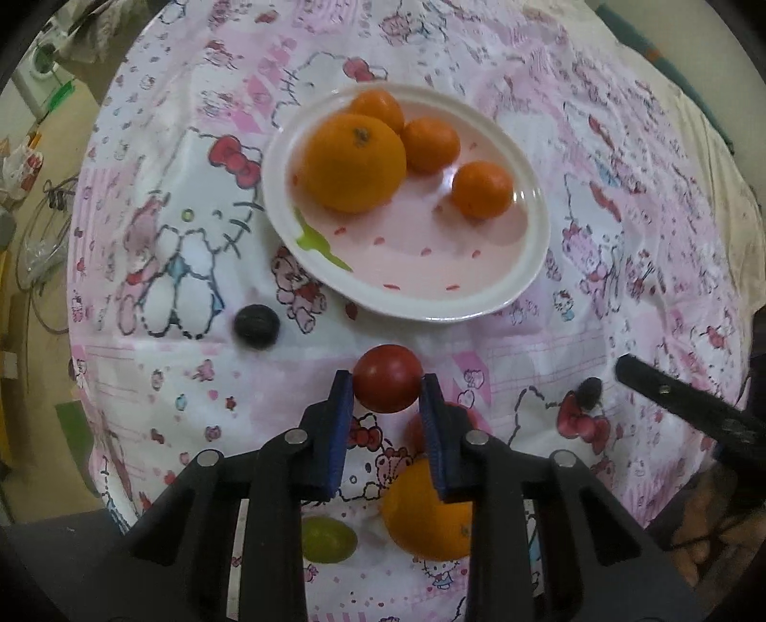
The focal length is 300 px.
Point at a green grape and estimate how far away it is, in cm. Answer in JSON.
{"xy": [328, 540], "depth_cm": 10.9}
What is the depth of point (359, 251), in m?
0.176
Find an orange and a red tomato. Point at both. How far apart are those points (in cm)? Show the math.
Orange: at (354, 161), depth: about 14.1 cm
Red tomato: at (387, 376), depth: about 11.9 cm
Gap in the image plane: about 10.6 cm
Depth gap = 14.1 - 11.9 = 2.2 cm
Distance = sqrt(gap in the image plane^2 + depth gap^2) = sqrt(10.6^2 + 2.2^2) = 10.8 cm
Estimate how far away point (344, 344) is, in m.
0.159
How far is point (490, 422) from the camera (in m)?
0.168
